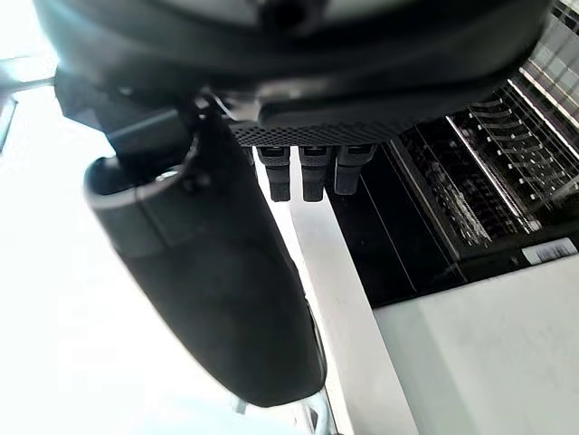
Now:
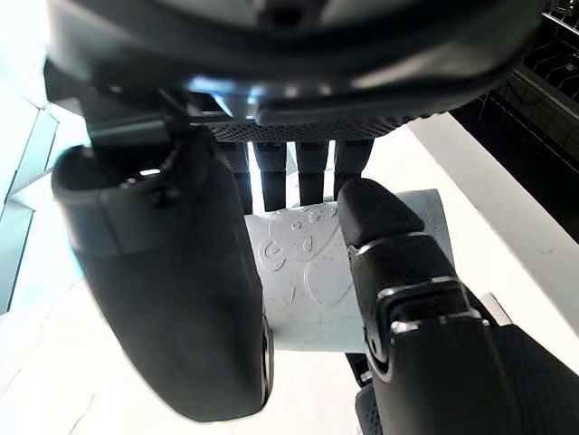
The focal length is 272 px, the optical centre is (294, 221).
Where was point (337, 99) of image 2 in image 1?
on the gripper
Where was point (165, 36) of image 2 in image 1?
on the gripper
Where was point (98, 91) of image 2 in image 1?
on the gripper
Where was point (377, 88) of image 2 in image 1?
on the gripper
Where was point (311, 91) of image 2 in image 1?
on the gripper
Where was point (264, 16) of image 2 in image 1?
on the gripper
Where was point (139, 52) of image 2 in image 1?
on the gripper
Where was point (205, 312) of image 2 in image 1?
on the gripper
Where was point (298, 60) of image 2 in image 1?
on the gripper
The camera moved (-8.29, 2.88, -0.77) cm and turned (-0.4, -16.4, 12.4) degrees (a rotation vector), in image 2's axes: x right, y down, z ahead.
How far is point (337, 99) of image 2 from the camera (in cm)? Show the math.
Match in image 1: it moves with the camera, so can't triangulate
Depth by eye ≈ 5.4 cm
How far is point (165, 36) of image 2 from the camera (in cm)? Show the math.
Match in image 1: it moves with the camera, so can't triangulate
Depth by eye ≈ 4.3 cm
